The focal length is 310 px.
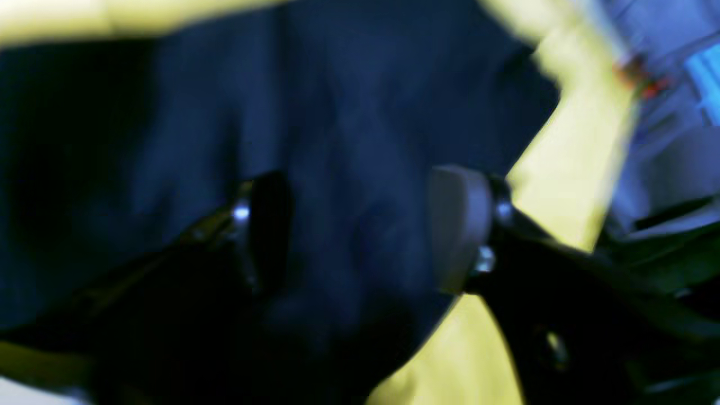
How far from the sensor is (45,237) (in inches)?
3.79

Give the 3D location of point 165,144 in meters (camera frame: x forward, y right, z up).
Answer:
(0.126, -0.083, 0.025)

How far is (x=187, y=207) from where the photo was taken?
125mm

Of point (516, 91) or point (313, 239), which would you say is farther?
point (516, 91)

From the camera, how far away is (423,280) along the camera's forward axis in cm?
17.6

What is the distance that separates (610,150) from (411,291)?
0.388m

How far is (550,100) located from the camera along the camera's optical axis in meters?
0.329

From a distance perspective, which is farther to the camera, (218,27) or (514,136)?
(514,136)

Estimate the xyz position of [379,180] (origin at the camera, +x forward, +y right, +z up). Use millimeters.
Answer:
(177, 8, 14)

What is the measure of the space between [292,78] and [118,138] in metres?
0.086

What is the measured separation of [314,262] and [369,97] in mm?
110

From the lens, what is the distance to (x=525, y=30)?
0.356 meters

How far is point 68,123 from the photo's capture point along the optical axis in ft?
0.355

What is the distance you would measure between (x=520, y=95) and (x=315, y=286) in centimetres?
27.1

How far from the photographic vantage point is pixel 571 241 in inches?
11.14

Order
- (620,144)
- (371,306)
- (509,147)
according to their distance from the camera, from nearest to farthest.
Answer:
(371,306) → (509,147) → (620,144)

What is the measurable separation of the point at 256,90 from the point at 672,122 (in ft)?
5.308

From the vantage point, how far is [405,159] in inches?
7.63

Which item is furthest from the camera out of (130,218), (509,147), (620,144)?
(620,144)

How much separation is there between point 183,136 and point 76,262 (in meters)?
0.060

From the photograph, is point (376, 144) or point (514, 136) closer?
point (376, 144)

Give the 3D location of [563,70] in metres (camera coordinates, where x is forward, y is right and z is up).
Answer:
(0.385, 0.251, 0.171)

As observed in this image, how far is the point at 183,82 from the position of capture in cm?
13.6
